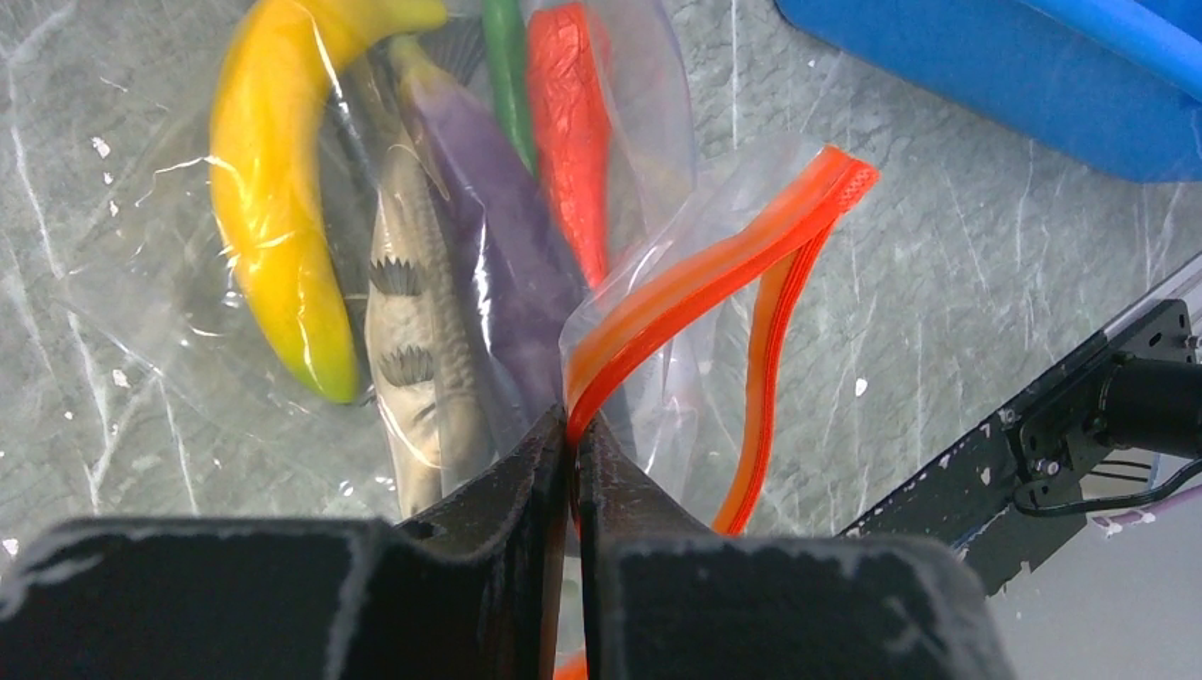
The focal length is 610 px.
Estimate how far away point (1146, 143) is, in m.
0.356
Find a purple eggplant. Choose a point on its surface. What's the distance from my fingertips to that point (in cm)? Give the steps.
Where the fingertips would meet: at (574, 415), depth ≈ 14.9 cm
Purple eggplant: at (515, 269), depth ≈ 22.5 cm
Ahead = object depth - fingertip depth = 22.5 - 14.9 = 7.6 cm
Right of the fingertips ≈ -2.5 cm
Down from the fingertips ≈ -4.5 cm
Straight-line distance = √(ahead² + right² + down²) = √(7.6² + (-2.5)² + (-4.5)²) = 9.2 cm
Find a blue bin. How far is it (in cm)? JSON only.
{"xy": [1079, 70], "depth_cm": 29.2}
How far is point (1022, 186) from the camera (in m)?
0.393
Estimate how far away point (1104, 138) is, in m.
0.366
